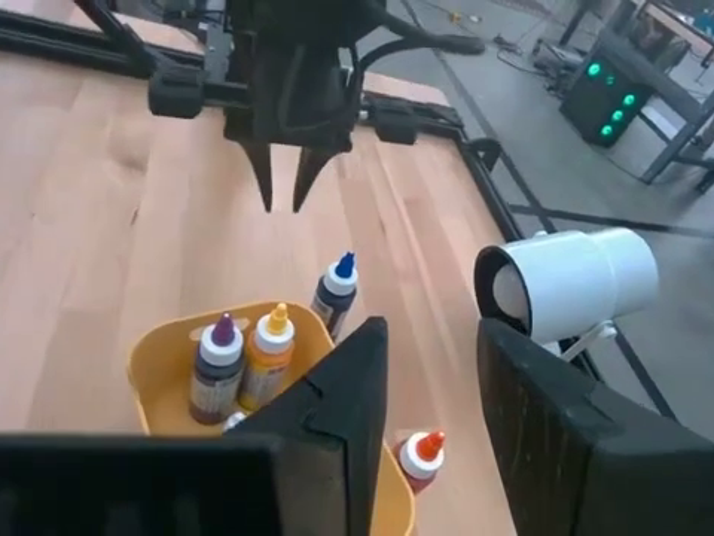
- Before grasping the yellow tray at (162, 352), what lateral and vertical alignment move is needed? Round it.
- Left 17 centimetres; down 13 centimetres.
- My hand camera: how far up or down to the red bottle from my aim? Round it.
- Down 18 centimetres.
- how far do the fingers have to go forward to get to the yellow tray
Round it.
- 21 centimetres.
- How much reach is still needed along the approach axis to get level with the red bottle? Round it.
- 17 centimetres.
